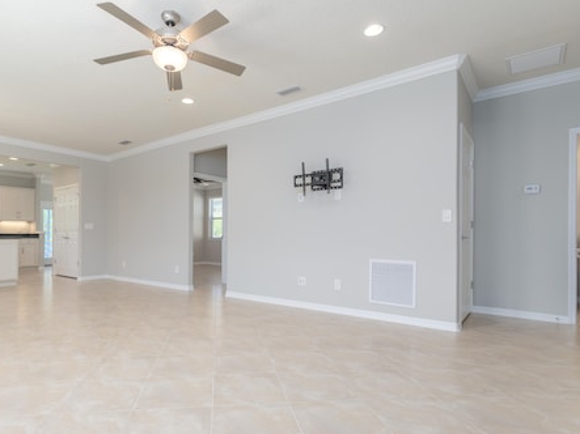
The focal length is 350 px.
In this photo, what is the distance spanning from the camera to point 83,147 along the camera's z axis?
21.8 ft

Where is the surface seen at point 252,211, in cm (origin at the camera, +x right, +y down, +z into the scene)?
(-58, -7, 514)

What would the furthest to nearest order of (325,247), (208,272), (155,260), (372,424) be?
1. (208,272)
2. (155,260)
3. (325,247)
4. (372,424)

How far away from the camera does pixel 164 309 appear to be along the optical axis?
4.30 metres

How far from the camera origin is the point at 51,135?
230 inches

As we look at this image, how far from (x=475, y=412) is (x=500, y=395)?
0.35 metres

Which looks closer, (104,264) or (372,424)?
(372,424)

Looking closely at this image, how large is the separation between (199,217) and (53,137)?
214 inches

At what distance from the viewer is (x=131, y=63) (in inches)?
139

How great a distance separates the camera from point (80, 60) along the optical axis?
343cm

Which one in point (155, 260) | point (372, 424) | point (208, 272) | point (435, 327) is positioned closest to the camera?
point (372, 424)

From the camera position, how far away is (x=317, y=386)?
218cm

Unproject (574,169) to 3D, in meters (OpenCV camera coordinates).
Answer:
(3.01, -0.49, 4.19)

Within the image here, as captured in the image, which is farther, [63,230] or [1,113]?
[63,230]

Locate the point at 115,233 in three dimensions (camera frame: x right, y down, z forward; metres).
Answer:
(-3.72, 0.36, 7.17)

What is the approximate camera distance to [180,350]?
2733 mm

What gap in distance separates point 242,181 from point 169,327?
2519mm

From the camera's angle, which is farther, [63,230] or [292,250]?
[63,230]

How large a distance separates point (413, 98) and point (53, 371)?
4096mm

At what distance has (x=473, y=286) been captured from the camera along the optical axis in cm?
461

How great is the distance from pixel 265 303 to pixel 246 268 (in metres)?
0.63

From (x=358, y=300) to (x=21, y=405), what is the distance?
3.32 metres

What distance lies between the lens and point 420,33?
3279mm
